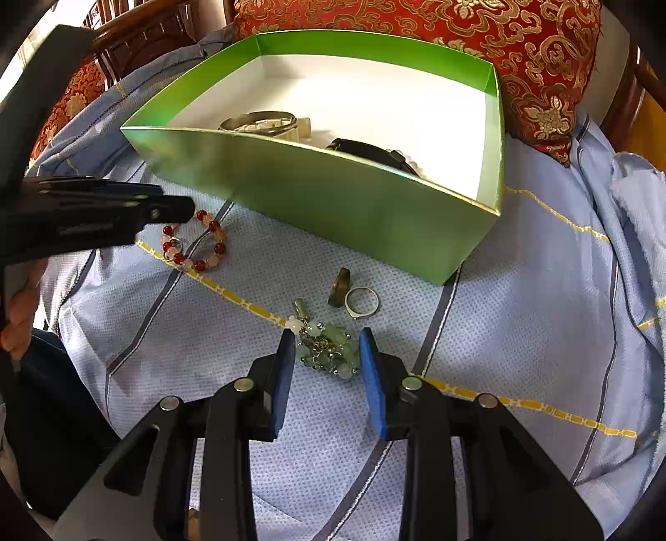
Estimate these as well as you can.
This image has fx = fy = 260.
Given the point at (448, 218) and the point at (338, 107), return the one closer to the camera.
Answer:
The point at (448, 218)
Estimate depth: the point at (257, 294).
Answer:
14.9 cm
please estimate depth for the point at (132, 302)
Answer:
14.8 cm
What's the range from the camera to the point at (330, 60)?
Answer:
21.7 cm
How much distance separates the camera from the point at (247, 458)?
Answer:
5.1 cm
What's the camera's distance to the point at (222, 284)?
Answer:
15.3 cm
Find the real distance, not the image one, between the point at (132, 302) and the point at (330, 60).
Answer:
30.7 cm
